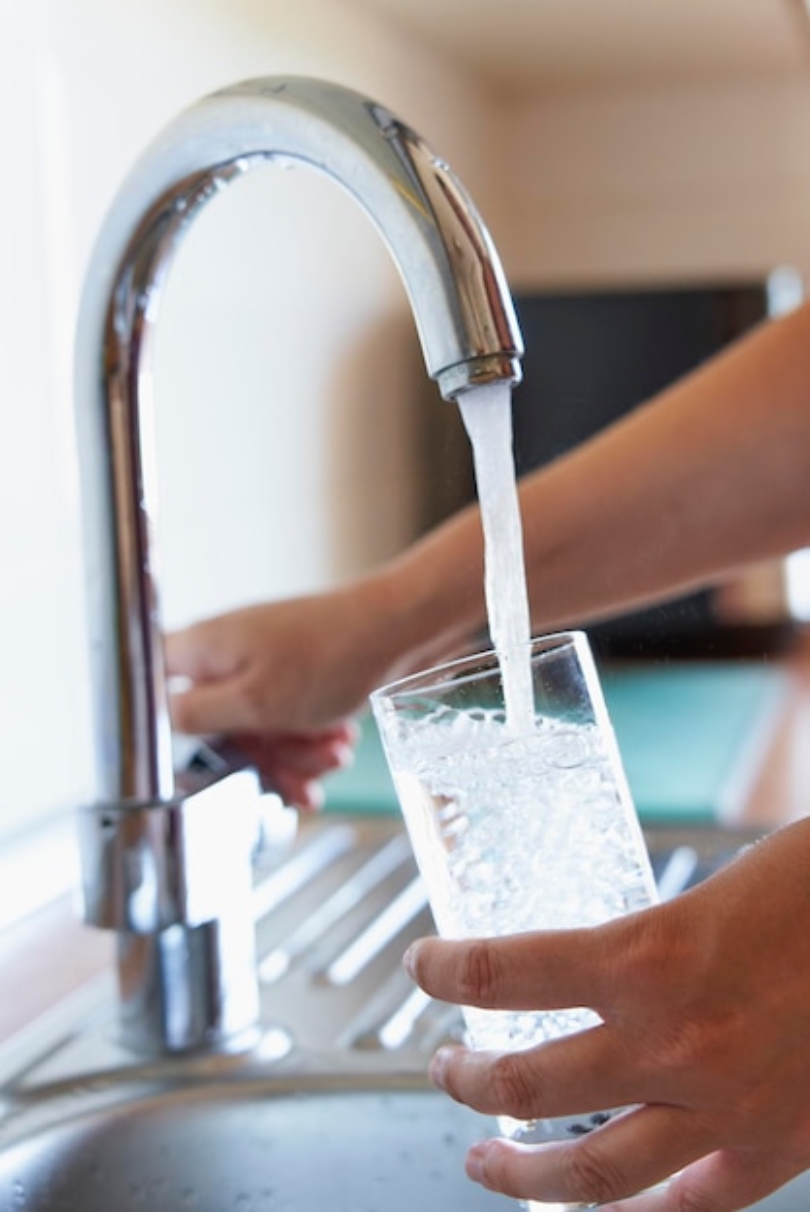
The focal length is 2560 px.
Estimate, in the real 3D scene, the distance from the clear drinking glass at (516, 818) to the chrome kitchen faucet at (138, 790). Round it. -> Straight line: 17 cm.
how far is the spot at pixel (57, 636) from the spot at pixel (4, 88) in real life
Round it. -> Best guess: 25 cm.
What's the z-distance of the spot at pixel (650, 988) from the camera? Round it. -> About 61 cm from the camera.
For this image, is the camera closer to the chrome kitchen faucet at (138, 790) or not, when compared with the clear drinking glass at (516, 818)? -> Nope.
Does the gap between the lens and the spot at pixel (4, 88) exceed 80 cm? -> Yep.
Can you measure the spot at pixel (650, 988) to the spot at pixel (16, 301)? Round it. -> The distance is about 61 cm.
Range to the spot at pixel (57, 636)? Round it. -> Roughly 117 cm from the viewpoint.
